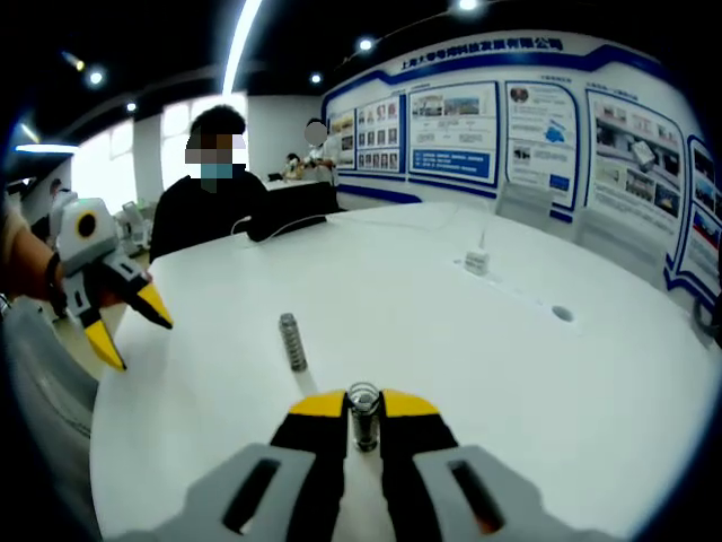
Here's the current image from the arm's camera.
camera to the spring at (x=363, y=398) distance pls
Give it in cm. 11.6 centimetres
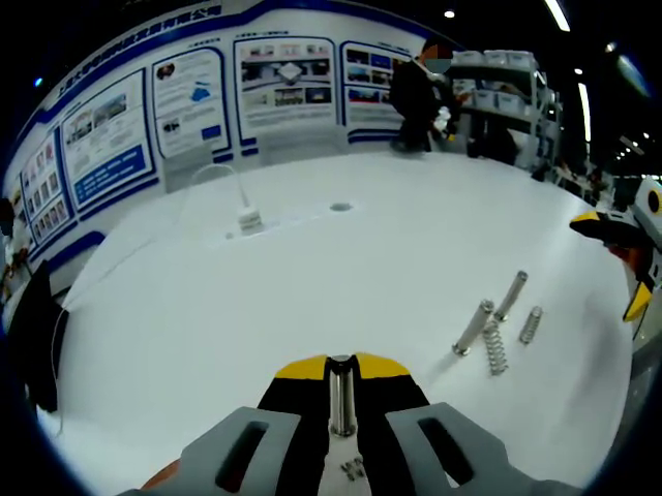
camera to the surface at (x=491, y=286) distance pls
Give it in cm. 21.5 centimetres
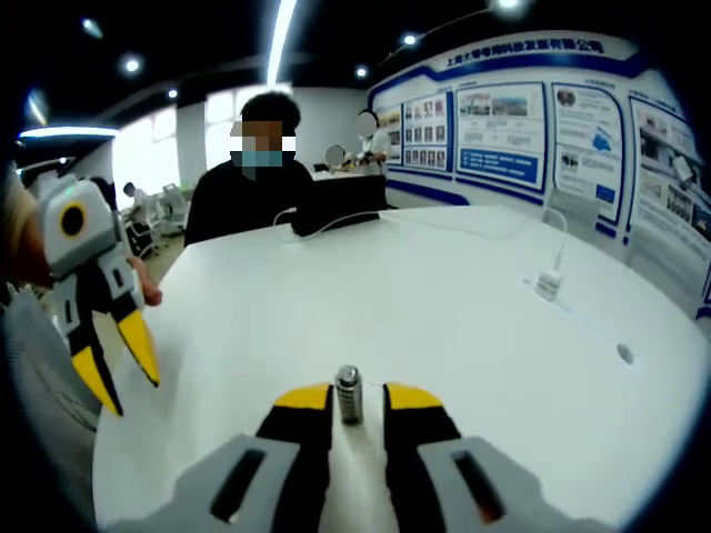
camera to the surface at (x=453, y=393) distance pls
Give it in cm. 15.8 centimetres
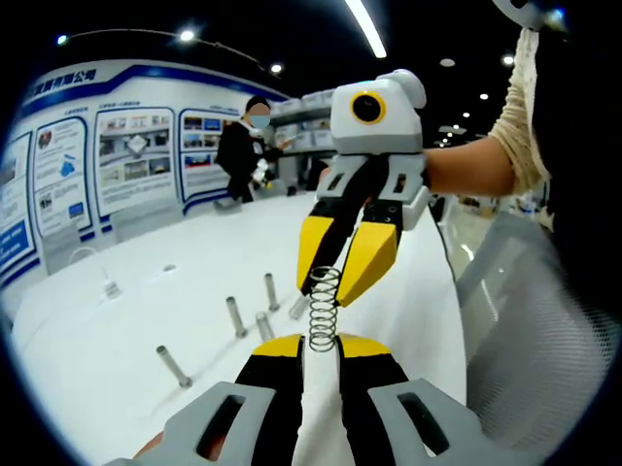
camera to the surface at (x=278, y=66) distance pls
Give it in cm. 215.9 centimetres
